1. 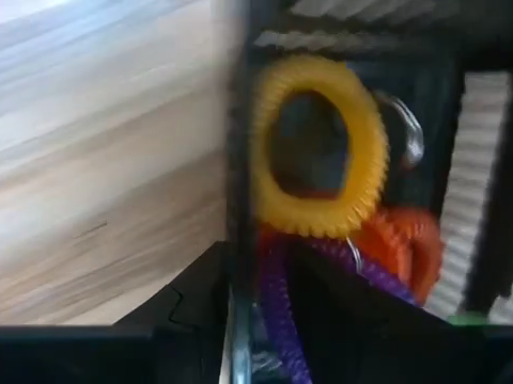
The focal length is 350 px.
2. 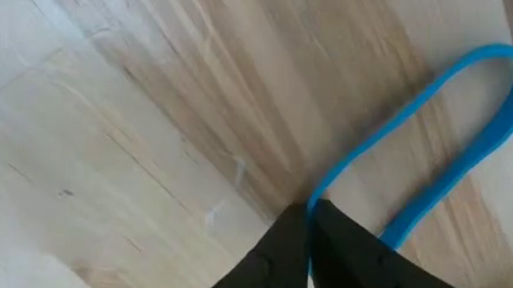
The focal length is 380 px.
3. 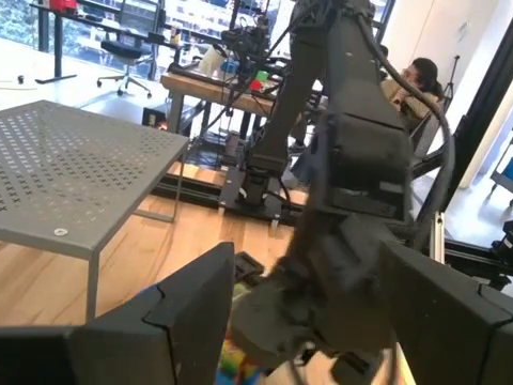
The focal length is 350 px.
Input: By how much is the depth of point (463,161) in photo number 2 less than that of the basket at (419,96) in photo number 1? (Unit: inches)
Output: 1.0
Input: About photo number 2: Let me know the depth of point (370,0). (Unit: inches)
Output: 3.1
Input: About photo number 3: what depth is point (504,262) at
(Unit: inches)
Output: 28.9
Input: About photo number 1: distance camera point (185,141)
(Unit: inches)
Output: 4.4
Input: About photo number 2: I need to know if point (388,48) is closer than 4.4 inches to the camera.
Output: Yes
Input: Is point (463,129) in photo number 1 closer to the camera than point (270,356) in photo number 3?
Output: Yes
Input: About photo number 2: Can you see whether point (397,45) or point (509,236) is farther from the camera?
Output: point (509,236)
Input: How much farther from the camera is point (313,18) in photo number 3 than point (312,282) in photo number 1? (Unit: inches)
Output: 12.3
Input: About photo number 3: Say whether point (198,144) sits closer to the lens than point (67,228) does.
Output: No
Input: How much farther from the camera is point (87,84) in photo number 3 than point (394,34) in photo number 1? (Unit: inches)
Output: 159.7
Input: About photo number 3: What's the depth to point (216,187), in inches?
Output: 29.3
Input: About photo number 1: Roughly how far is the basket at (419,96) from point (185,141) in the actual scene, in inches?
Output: 3.1
